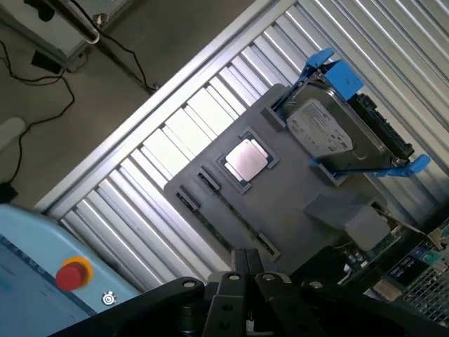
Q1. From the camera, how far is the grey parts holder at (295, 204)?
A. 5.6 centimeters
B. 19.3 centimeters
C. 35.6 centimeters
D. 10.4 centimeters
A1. C

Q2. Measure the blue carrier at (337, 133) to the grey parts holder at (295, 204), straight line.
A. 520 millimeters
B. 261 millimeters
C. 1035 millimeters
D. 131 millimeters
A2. D

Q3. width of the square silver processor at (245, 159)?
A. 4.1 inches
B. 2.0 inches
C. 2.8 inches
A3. B

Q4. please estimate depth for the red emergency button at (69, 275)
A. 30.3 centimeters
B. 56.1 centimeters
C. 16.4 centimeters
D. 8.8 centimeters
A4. A

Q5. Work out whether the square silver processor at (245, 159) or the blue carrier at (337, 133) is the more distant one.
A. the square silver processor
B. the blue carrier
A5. A

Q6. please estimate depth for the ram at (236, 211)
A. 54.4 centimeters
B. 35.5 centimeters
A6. B

